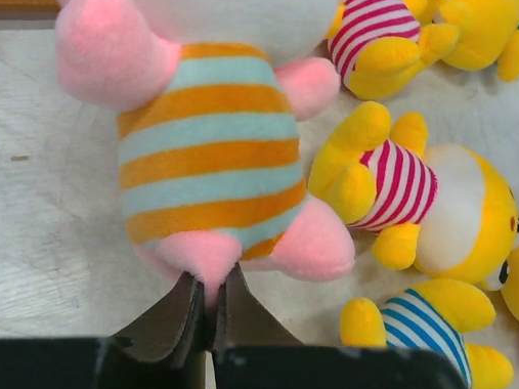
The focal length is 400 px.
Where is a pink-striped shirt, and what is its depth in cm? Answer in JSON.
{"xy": [377, 14], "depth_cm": 33.8}
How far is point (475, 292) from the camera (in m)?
0.258
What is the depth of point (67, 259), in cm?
25.4
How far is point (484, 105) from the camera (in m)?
0.472
